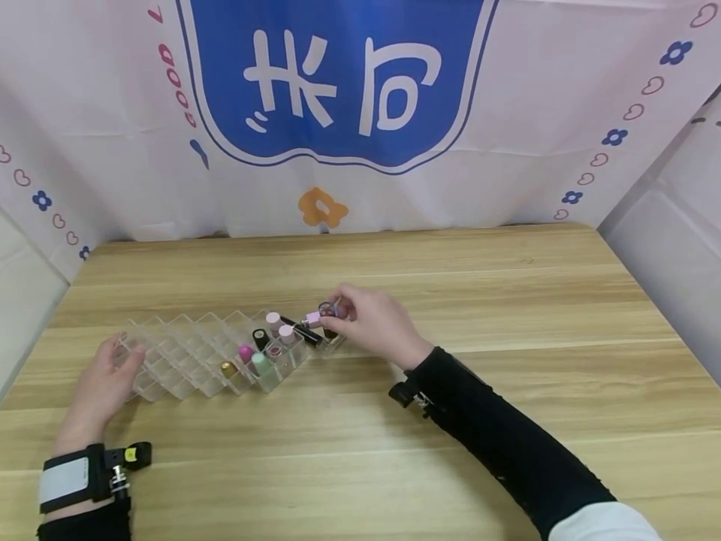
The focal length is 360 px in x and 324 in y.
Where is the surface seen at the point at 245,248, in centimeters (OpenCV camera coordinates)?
(-22.1, -4.5, 68.3)

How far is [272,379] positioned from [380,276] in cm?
27.0

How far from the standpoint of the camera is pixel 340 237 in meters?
0.722

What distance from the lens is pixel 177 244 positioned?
27.54 inches

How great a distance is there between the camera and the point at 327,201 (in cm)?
65.3

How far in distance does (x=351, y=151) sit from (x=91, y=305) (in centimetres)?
51.0

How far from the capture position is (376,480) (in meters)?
0.432

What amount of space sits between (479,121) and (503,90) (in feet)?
0.175

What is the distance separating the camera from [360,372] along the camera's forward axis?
53.4 cm

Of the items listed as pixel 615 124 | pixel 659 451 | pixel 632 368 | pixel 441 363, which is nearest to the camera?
pixel 441 363

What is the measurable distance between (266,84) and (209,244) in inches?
13.87

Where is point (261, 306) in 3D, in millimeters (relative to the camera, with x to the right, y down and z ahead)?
(-162, 65, 586)

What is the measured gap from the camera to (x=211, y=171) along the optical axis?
58.8 centimetres

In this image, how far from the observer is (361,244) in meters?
0.708

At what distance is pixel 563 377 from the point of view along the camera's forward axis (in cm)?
53.2

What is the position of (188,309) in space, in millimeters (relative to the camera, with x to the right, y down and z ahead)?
(-279, 71, 576)

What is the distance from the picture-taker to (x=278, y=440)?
1.476 ft

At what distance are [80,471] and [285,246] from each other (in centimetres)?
45.8

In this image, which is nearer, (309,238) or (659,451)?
(659,451)

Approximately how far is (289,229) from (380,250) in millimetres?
185

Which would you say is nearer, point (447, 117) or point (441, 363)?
point (441, 363)

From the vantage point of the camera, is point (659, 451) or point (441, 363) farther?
point (659, 451)

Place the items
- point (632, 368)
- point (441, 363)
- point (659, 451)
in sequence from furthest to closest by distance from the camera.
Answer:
point (632, 368) → point (659, 451) → point (441, 363)
